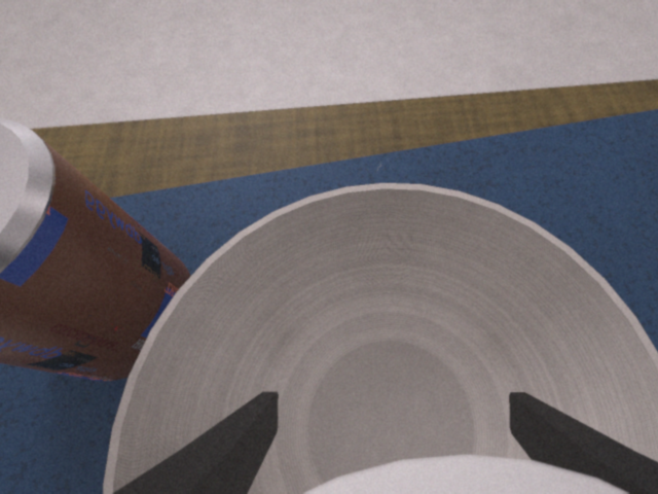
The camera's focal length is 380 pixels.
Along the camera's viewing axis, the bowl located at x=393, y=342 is 19.3 centimetres out.
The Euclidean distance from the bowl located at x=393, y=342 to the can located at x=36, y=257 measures 14.5 centimetres.
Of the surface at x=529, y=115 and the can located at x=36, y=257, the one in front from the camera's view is the can located at x=36, y=257.
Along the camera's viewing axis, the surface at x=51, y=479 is 19.0 centimetres out.
